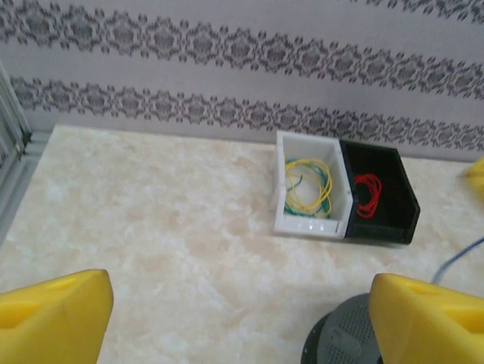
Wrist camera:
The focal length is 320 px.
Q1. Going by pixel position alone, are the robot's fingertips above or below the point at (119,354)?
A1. Above.

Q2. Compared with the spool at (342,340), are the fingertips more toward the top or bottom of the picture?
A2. Top.

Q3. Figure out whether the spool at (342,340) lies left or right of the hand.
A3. Right.

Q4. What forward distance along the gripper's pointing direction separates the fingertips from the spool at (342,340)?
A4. Roughly 19.3 cm.

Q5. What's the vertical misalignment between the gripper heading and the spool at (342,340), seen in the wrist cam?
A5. Down by 28.9 cm.

